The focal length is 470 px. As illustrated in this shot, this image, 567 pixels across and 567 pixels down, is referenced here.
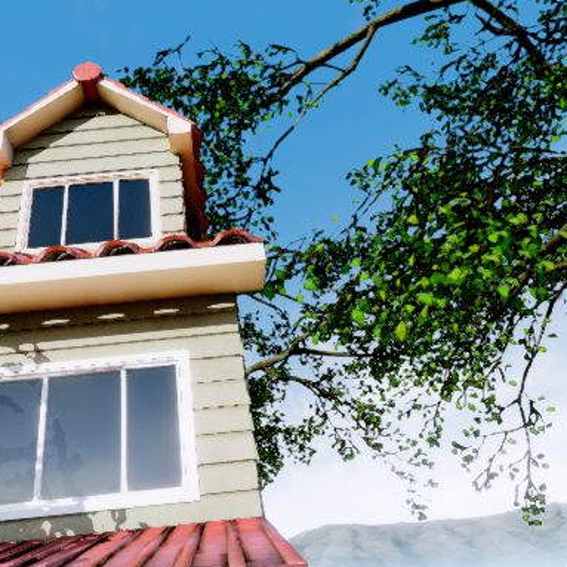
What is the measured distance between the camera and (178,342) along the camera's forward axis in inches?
175

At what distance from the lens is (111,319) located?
4.51 m

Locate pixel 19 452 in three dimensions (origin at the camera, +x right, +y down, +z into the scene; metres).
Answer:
(-2.33, 1.48, 3.74)

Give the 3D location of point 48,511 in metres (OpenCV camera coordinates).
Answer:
(-1.93, 1.86, 3.44)

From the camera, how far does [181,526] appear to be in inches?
136

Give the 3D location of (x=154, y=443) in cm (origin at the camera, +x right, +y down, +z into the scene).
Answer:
(-114, 141, 391)

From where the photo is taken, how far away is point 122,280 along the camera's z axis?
433 cm

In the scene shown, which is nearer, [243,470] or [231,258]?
[243,470]

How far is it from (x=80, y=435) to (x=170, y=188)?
2970 mm

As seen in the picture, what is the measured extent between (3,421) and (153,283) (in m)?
1.87

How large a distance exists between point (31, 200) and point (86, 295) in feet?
5.66

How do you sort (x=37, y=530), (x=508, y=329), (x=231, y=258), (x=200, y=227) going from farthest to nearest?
(x=508, y=329)
(x=200, y=227)
(x=231, y=258)
(x=37, y=530)

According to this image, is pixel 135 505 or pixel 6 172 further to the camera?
pixel 6 172

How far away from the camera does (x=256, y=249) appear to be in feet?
14.8

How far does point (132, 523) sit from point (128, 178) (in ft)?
12.7

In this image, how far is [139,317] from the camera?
454 centimetres

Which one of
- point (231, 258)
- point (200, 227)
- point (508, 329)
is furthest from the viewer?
point (508, 329)

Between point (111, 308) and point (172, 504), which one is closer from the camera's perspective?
point (172, 504)

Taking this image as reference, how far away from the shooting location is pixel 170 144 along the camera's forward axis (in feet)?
18.8

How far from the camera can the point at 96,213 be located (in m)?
5.31

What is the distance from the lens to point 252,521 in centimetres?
337

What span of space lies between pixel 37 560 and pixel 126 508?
1194mm

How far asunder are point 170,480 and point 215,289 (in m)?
1.89
